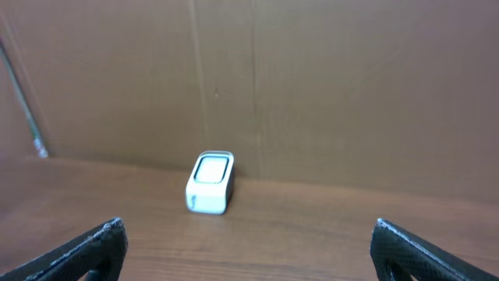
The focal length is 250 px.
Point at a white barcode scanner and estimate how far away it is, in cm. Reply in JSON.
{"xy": [210, 184], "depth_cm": 54.8}
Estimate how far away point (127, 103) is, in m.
0.737
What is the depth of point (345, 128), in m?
0.571
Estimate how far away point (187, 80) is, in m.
0.648
